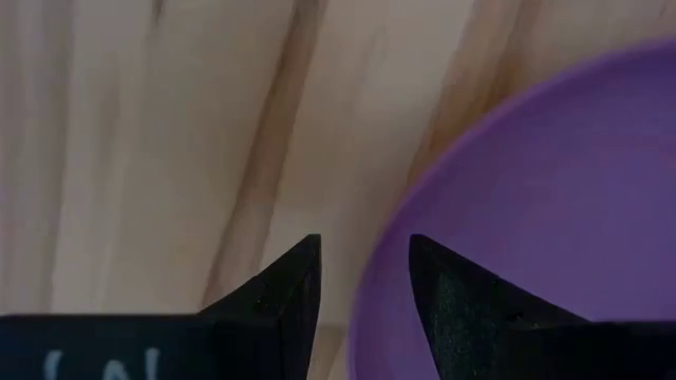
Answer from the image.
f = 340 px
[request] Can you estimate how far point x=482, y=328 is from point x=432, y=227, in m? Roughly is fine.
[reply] 0.06 m
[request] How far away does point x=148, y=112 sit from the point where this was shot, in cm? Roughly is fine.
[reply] 10 cm
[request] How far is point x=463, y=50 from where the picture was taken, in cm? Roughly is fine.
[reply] 11 cm
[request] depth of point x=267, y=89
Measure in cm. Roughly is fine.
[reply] 10 cm
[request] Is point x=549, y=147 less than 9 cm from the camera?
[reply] No
